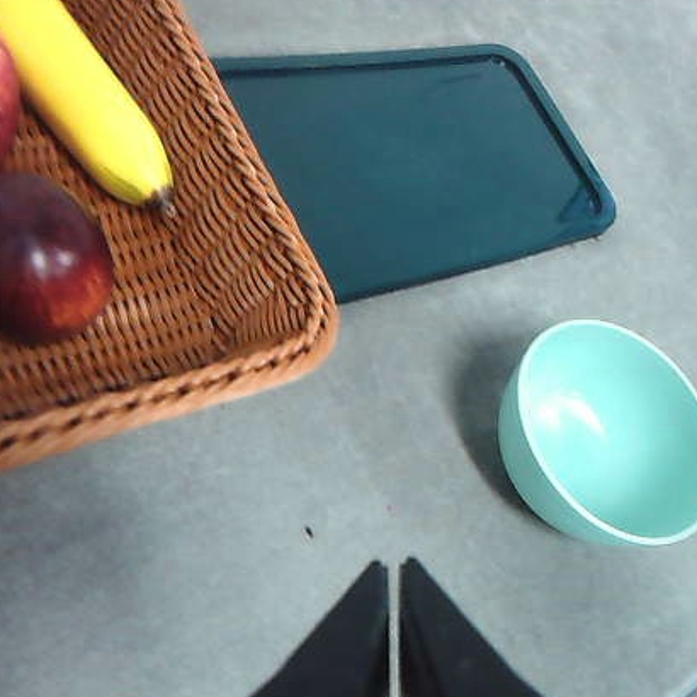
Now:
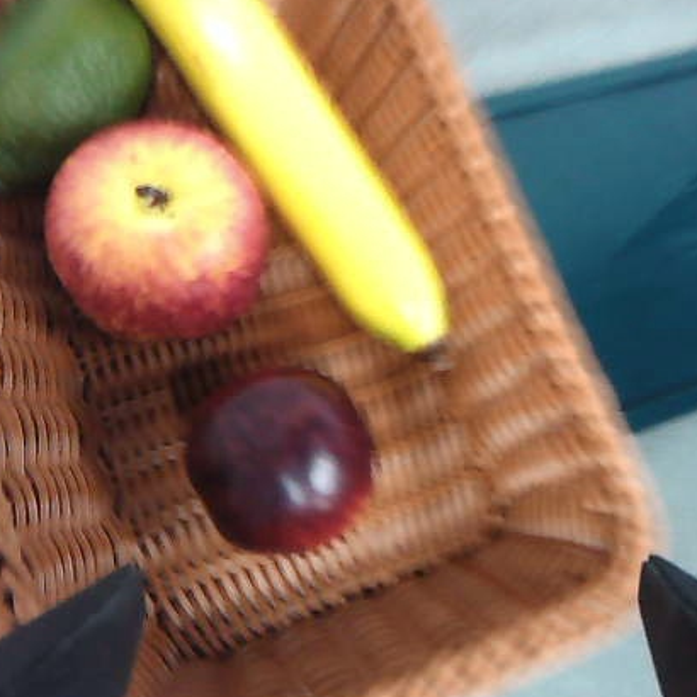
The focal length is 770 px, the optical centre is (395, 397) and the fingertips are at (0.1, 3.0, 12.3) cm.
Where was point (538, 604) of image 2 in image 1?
[247, 354]
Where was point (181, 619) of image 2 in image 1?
out of view
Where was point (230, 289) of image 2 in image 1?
out of view
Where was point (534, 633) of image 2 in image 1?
[243, 368]
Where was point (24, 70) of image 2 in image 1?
out of view
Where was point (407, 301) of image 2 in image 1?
[140, 155]
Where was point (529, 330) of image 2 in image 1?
[239, 174]
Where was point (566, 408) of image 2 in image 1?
[271, 229]
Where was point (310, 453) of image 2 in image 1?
[54, 231]
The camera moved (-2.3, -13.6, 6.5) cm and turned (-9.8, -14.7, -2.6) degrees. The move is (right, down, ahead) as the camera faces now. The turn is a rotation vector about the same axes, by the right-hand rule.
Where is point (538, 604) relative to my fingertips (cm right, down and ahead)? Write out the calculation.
Match in image 1: (247, 354)
Lens distortion: small
Corrected for the turn = (247, 354) rotated by (9.8, 14.7, 2.6) degrees = (451, 218)
Parallax in y = 218 - 604 = -386 px
Pixels from centre = 218 - 397 = -179 px
Depth = (focal length * move down - pixels from centre * move ahead) / parallax = (770 * (-13.6) - (-179) * 6.5) / (-386) = (-10472 - (-1163.5)) / (-386) = -9308.5 / (-386) = 24.1 cm
Right of the camera = (x - centre x) * depth / focal length = (538 - 395) * 24.1 / 770 = 4.5 cm
Down from the camera = (y - centre y) * depth / focal length = (604 - 397) * 24.1 / 770 = 6.5 cm
From the fingertips = (right, down, depth) - fingertips = (4.5, 6.5, 24.1) - (0.1, 3.0, 12.3) = (4.4, 3.5, 11.8) cm
Would the fingertips close on that exact spot? no
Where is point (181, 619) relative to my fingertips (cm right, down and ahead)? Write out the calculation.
Match in image 1: out of view, so can't triangulate
Depth by eye ≈ 26.5 cm
Right of the camera = (x - centre x) * depth / focal length = (181 - 395) * 26.5 / 770 = -7.4 cm
Down from the camera = (y - centre y) * depth / focal length = (619 - 397) * 26.5 / 770 = 7.6 cm
From the fingertips = (right, down, depth) - fingertips = (-7.4, 7.6, 26.5) - (0.1, 3.0, 12.3) = (-7.5, 4.6, 14.2) cm
Would the fingertips close on that exact spot? no
